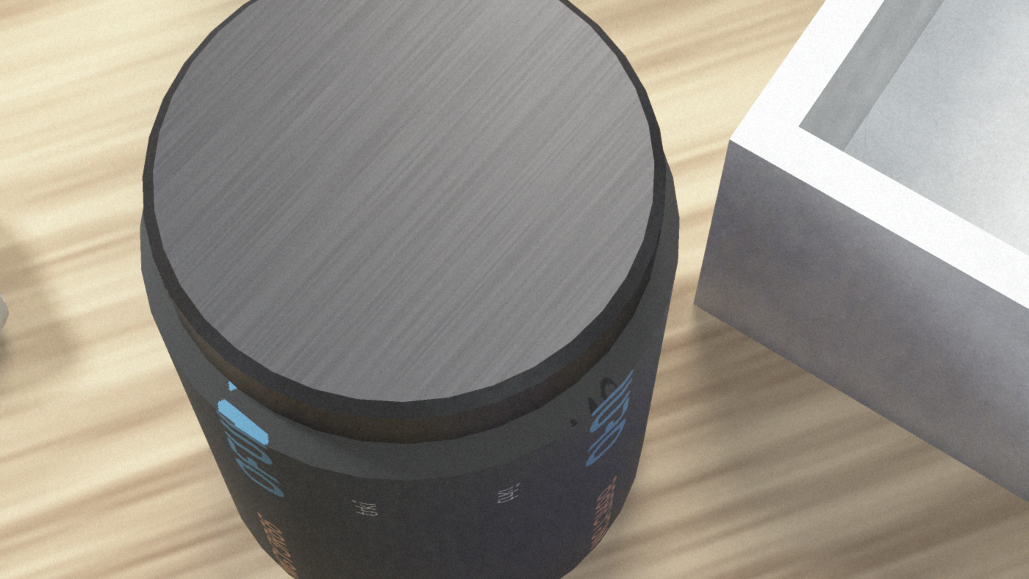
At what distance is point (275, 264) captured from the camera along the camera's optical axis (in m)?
0.291

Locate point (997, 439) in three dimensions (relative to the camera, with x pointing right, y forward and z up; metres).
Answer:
(0.096, 0.381, -0.030)

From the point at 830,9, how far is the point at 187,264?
5.35 inches

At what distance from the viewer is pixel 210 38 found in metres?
0.308

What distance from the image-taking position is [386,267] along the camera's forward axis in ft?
0.954

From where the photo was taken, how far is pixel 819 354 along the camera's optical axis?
0.398 m

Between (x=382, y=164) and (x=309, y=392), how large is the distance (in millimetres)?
39

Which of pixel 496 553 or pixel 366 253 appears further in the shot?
pixel 496 553

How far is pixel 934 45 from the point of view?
1.436 feet

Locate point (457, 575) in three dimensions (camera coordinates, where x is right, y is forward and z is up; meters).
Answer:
(-0.010, 0.351, -0.052)

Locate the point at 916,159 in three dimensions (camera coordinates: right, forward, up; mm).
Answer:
(89, 426, 29)

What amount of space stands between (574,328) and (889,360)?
11.5 cm

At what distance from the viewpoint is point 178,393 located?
16.00 inches

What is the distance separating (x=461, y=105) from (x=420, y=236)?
24 mm

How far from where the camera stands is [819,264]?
14.39 inches

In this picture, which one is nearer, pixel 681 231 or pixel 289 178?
pixel 289 178

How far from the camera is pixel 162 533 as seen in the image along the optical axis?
0.394 metres

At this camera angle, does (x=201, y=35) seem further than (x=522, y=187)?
Yes

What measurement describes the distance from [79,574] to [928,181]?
200 mm

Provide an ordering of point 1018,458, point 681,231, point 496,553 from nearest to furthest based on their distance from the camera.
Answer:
point 496,553
point 1018,458
point 681,231

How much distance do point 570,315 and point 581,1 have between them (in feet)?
0.569

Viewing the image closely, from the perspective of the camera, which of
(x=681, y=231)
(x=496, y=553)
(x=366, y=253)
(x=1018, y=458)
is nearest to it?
(x=366, y=253)

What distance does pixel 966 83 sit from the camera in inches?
17.08
